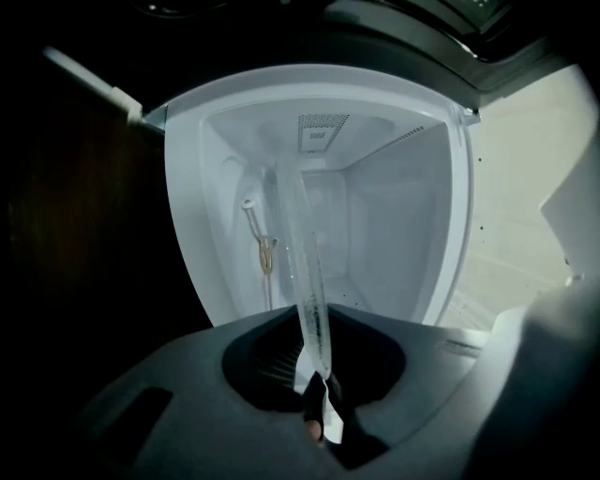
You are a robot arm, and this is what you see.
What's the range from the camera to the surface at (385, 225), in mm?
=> Roughly 230 millimetres.
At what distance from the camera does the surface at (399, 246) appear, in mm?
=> Roughly 196 millimetres.
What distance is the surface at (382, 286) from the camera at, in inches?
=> Roughly 9.5 inches.
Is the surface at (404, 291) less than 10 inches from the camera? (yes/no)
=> Yes.
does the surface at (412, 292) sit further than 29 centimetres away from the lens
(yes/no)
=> No.
